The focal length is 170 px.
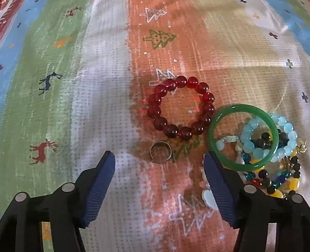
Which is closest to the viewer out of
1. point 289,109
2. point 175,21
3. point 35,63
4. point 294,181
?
point 294,181

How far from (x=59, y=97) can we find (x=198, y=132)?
153 millimetres

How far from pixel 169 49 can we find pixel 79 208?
19.5 cm

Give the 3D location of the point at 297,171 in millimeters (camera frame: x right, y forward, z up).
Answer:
(159, 143, -57)

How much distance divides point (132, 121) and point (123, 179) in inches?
2.21

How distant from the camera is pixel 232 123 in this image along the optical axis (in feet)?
0.555

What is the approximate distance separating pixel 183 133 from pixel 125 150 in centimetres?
5.6

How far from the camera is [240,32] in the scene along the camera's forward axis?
0.212 m

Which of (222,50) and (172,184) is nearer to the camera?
(172,184)

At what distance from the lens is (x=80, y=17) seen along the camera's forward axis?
0.740ft

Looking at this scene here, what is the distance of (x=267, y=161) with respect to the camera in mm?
132

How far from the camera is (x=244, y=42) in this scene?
20.5 cm

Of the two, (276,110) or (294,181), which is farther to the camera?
(276,110)

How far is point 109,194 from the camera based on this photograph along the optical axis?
141mm

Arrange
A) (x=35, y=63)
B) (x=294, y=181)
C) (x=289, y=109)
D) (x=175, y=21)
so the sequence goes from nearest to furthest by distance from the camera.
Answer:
(x=294, y=181) → (x=289, y=109) → (x=35, y=63) → (x=175, y=21)

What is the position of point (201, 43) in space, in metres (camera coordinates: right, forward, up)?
(0.061, 0.203, 0.107)

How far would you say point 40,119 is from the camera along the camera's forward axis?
163mm

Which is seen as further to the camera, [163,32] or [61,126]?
[163,32]

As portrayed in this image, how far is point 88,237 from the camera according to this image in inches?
4.90

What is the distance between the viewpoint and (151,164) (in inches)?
6.02

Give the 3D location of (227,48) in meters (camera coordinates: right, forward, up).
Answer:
(0.096, 0.200, 0.101)

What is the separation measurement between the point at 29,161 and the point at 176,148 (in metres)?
0.155

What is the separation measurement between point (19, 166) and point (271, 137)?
0.273m
